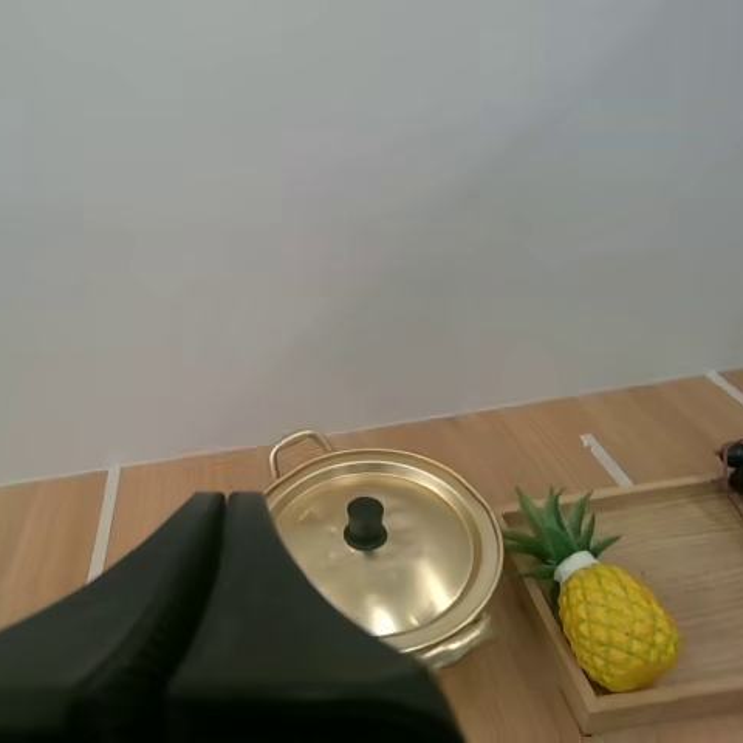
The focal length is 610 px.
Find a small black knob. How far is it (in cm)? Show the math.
Pixel: (367, 525)
Edges: (366, 497), (366, 551)
Size in the image = 551 - 497 = 54 px
Actual size ≈ 3.4 cm
Distance = focal length · actual size / size in the image = 610 · 3.4 / 54 = 38.4 cm
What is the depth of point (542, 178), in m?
0.483
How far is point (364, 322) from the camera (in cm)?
53.9
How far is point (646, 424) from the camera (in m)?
0.562
